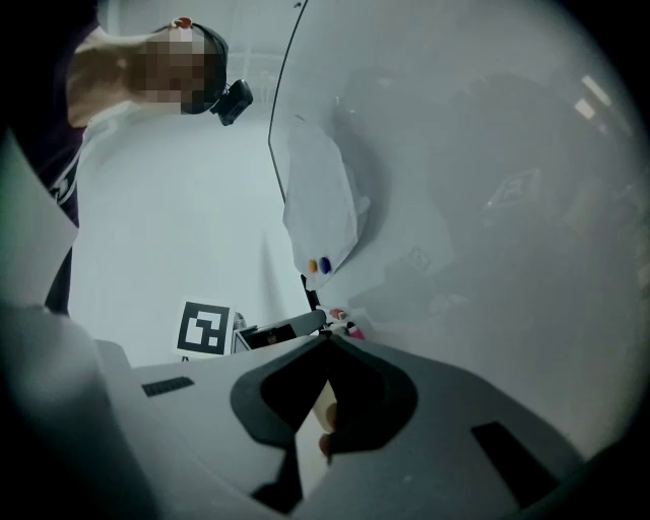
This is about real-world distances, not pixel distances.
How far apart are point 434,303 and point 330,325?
0.737ft

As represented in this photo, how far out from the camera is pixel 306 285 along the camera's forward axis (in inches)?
14.34

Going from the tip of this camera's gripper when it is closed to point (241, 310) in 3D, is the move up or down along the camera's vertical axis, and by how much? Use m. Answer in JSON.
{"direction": "down", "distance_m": 0.160}

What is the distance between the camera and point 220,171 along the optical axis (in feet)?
2.71

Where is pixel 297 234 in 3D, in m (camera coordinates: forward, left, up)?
(0.355, 0.066, 0.061)

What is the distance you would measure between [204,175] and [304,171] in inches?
40.45

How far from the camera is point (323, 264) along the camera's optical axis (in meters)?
0.26

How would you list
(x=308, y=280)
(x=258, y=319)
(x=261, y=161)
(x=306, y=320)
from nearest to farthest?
(x=306, y=320)
(x=308, y=280)
(x=258, y=319)
(x=261, y=161)

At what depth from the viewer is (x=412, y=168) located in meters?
0.10

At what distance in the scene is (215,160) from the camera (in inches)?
33.37

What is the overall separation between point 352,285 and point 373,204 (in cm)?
11.0

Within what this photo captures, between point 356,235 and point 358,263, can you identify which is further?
point 358,263

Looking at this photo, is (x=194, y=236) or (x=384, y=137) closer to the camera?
(x=384, y=137)

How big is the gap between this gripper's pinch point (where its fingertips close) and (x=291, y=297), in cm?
58.5

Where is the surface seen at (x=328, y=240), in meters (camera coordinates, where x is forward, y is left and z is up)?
(0.228, -0.005, 0.030)

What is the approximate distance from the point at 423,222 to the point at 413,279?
49 mm

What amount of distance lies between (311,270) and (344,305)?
0.11m

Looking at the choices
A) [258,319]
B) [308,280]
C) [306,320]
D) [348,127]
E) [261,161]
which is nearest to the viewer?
[348,127]

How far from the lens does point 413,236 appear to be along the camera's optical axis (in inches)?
4.49

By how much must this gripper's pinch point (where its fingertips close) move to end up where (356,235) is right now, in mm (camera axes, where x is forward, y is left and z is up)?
(44, -39, 78)

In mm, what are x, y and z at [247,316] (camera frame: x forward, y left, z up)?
(583, 327, -237)

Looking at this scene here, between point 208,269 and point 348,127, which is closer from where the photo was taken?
point 348,127

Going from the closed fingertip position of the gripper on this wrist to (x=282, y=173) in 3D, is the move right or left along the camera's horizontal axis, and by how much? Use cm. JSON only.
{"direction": "left", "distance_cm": 11.7}

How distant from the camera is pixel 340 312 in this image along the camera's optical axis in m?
0.24

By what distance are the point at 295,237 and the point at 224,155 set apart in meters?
1.10

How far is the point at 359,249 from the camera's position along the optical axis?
181 mm

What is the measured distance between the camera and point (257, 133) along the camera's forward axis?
1099 millimetres
